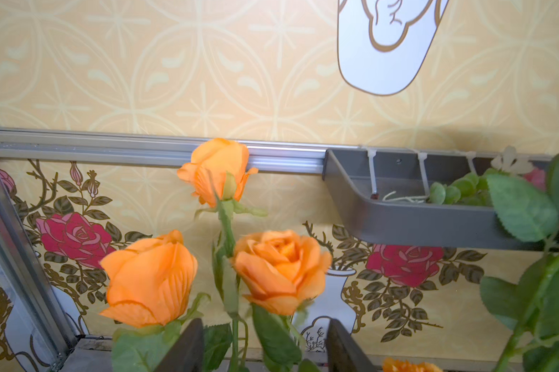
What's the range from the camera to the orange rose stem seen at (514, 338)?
7.1 inches

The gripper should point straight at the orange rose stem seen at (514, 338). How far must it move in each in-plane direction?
7.5 inches to the right, 3.3 inches down

